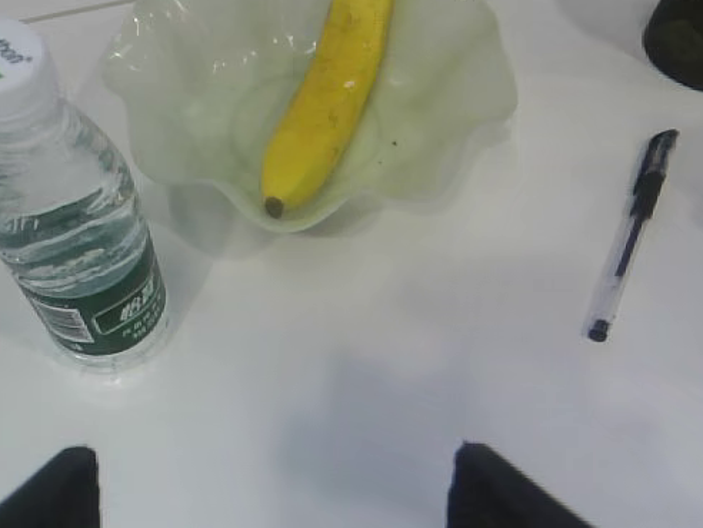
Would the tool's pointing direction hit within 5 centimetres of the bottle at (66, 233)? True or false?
false
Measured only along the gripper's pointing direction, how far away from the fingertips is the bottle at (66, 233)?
Approx. 0.144 metres.
